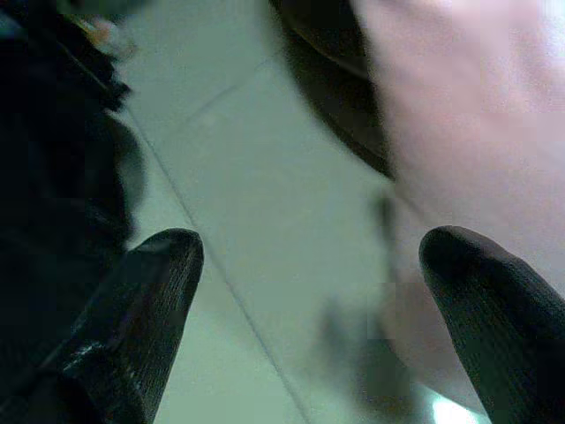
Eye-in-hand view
**Depth of the surface at (x=137, y=277) from the viewer?**
2.8 in.

**what depth is the surface at (x=192, y=211) at**
24.1 in.

**Find the distance between the surface at (x=483, y=353) and the camera.**
3.0 in.

**Identify the one closer to the camera: the surface at (x=170, y=72) or the surface at (x=338, y=311).**
The surface at (x=338, y=311).

